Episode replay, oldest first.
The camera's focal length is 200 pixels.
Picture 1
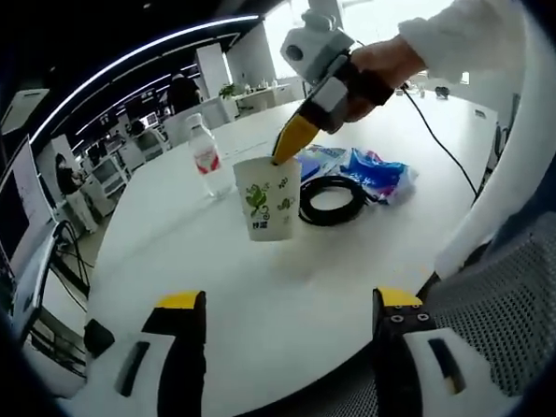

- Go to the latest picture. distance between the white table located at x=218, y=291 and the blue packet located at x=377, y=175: 30.4 centimeters
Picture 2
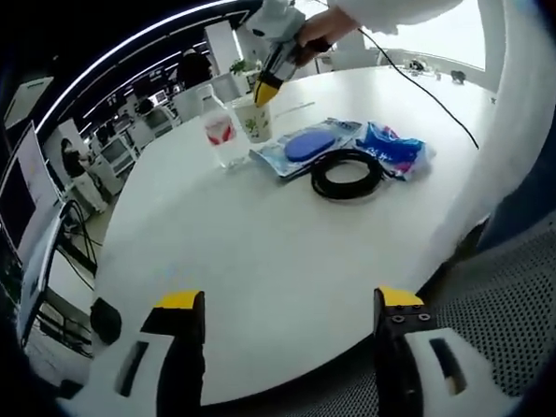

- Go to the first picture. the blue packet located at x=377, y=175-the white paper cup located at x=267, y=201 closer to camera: The white paper cup
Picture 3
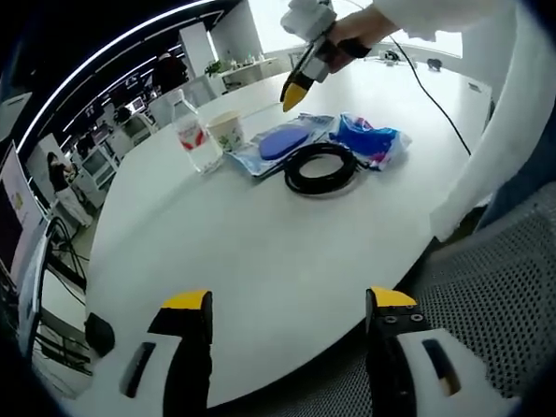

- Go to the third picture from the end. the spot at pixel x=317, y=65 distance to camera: 17.5 centimeters
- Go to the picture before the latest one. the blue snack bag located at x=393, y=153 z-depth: 27.7 centimeters
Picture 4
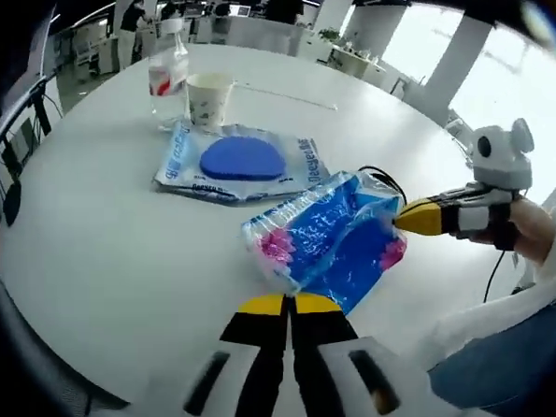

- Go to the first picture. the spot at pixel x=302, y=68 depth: 18.9 centimeters
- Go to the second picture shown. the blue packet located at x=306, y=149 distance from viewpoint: 34.8 centimeters
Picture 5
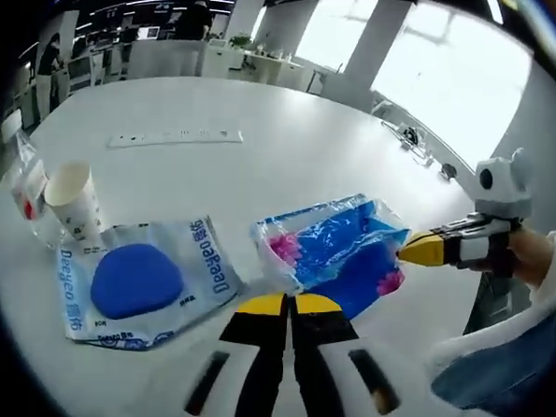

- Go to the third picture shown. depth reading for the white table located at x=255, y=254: 22.2 centimeters
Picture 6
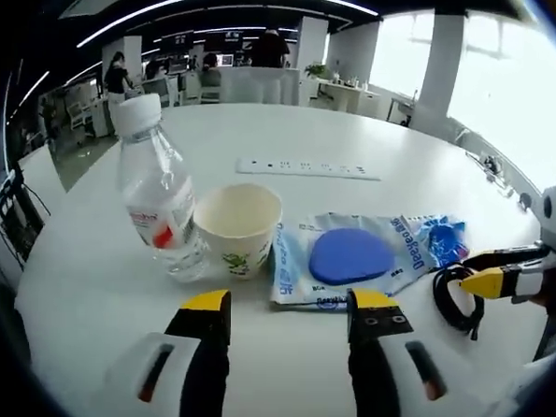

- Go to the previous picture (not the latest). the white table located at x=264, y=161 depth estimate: 36.5 centimeters
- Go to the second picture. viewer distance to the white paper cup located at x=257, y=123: 34.3 centimeters
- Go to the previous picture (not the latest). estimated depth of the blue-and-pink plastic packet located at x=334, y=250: 15.2 centimeters
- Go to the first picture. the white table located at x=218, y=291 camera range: 22.6 centimeters
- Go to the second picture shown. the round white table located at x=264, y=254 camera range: 22.7 centimeters
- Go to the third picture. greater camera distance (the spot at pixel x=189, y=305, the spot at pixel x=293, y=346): The spot at pixel x=293, y=346
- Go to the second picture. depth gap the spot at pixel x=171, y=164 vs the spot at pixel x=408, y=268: 36.8 centimeters
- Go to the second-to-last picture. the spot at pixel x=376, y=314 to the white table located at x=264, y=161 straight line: 31.8 centimeters
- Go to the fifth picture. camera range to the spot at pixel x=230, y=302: 18.1 centimeters
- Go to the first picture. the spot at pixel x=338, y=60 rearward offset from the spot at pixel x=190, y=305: 6.1 centimeters
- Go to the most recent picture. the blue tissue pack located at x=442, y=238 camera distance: 23.7 centimeters
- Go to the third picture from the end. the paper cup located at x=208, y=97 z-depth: 22.1 centimeters
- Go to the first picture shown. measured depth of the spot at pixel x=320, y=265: 22.4 centimeters
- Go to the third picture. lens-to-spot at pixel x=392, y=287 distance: 15.3 centimeters
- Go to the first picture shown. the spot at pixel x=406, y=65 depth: 15.1 centimeters
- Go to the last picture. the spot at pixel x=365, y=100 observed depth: 267.9 centimeters
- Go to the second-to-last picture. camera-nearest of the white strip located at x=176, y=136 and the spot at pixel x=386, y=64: The white strip located at x=176, y=136
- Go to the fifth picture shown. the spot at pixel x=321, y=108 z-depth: 80.2 centimeters
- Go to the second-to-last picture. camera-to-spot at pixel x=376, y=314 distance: 21.0 centimeters
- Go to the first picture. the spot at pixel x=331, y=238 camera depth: 25.0 centimeters
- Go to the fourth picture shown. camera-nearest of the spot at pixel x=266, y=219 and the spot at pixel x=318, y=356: The spot at pixel x=318, y=356
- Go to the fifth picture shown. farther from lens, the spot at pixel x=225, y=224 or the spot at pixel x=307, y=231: The spot at pixel x=225, y=224
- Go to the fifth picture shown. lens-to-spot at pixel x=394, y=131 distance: 113.9 centimeters
